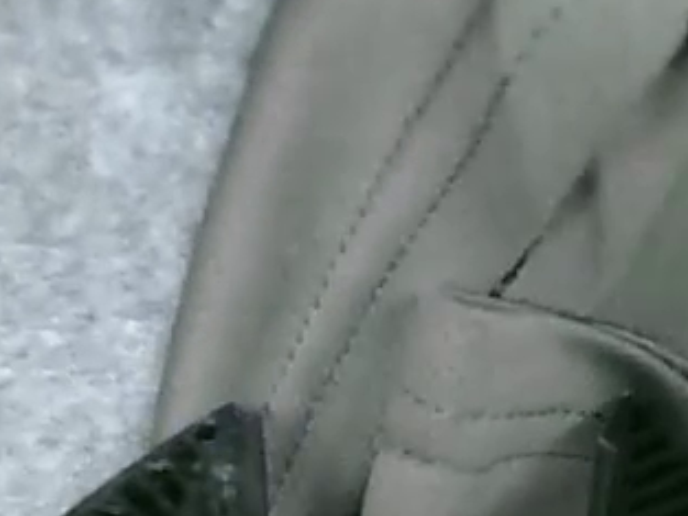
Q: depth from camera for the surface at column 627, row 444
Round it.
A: Roughly 11 centimetres
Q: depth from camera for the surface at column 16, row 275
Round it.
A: Roughly 13 centimetres
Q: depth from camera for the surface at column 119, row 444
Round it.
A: Roughly 13 centimetres
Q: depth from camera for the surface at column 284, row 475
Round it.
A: Roughly 12 centimetres
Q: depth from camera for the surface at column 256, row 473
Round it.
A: Roughly 12 centimetres
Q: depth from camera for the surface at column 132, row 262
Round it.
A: Roughly 13 centimetres
